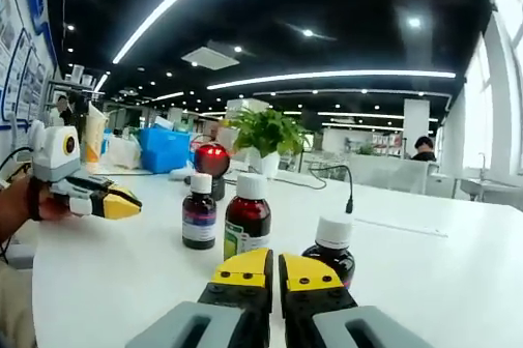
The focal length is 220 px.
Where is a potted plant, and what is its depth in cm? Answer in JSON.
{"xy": [269, 132], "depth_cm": 93.9}
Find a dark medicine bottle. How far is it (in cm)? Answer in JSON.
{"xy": [333, 230], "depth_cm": 15.3}
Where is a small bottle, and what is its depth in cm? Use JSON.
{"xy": [198, 209], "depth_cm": 25.5}
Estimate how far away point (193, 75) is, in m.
5.11
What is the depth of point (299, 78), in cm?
472.1
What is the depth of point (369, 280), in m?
0.22
